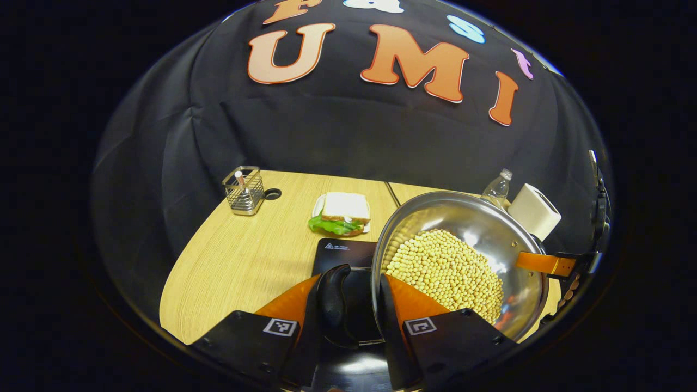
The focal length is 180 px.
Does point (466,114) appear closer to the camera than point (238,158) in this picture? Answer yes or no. Yes
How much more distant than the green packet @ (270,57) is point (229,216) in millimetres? I don't see the green packet anywhere in the frame.
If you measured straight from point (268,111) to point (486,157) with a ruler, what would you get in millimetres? 860 mm
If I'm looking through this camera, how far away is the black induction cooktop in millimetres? Depth: 278 mm.
